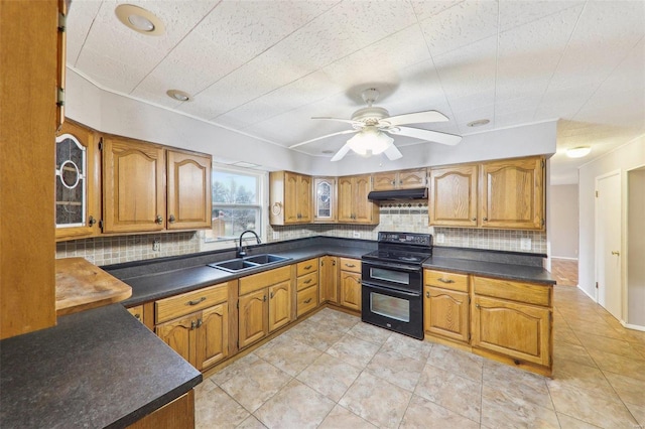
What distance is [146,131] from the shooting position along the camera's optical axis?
2057 mm

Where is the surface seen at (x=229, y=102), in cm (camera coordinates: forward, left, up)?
(209, 77, 93)

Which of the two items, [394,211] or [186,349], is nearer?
[186,349]

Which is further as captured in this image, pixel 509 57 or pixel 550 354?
pixel 550 354

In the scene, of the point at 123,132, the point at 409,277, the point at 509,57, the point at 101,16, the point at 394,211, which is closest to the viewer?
the point at 101,16

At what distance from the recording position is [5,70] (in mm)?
400

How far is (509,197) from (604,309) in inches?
107

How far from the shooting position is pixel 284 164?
3.44 meters

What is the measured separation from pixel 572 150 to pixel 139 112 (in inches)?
196

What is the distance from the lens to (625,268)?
10.2 feet

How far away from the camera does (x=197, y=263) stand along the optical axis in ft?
8.66

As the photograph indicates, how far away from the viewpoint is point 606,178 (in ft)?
11.7

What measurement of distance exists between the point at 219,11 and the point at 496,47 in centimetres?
145

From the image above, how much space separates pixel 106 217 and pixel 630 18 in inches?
126

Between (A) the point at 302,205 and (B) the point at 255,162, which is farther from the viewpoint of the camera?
(A) the point at 302,205

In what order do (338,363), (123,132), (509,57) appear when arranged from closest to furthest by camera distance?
(509,57) → (123,132) → (338,363)

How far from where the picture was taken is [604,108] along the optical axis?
215 centimetres

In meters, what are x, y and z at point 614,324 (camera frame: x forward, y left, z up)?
(3.13, -3.61, -1.37)

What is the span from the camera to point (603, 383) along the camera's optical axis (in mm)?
2092

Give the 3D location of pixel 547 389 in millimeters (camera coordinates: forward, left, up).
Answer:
(2045, -1822, -1414)

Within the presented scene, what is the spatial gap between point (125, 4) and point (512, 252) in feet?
12.1

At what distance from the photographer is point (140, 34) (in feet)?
4.29

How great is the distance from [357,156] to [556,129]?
2.20 m
